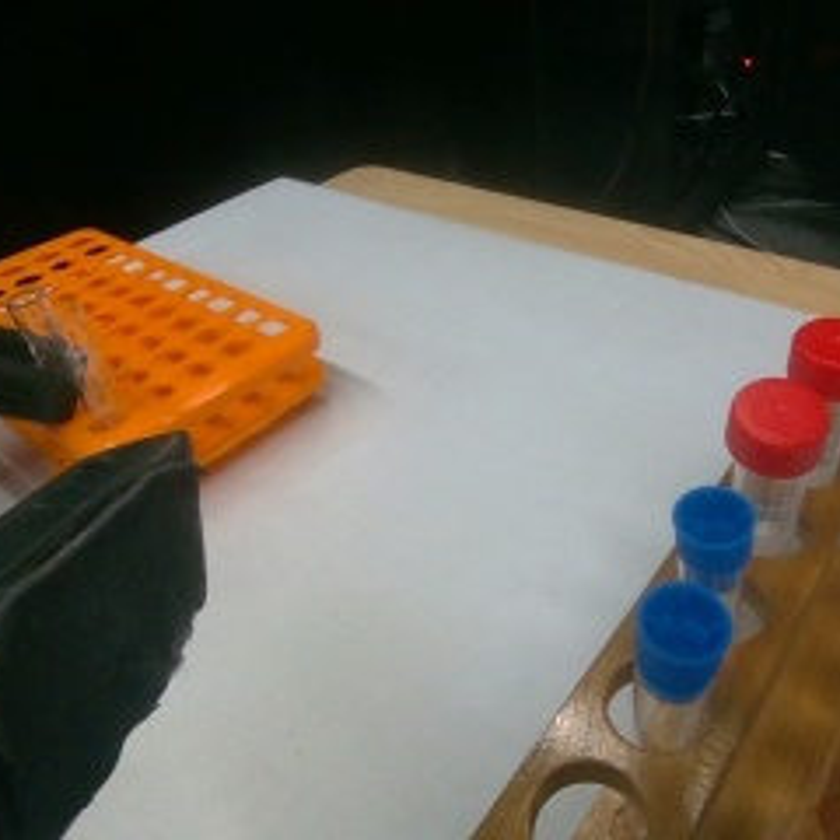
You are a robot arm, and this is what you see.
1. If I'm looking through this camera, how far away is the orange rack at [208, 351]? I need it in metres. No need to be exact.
Approximately 0.37 metres.
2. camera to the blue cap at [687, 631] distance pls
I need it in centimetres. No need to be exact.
Approximately 13 centimetres.
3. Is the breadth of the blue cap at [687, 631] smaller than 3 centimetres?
Yes.
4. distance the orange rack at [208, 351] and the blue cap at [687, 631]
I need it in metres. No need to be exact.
Approximately 0.30 metres.
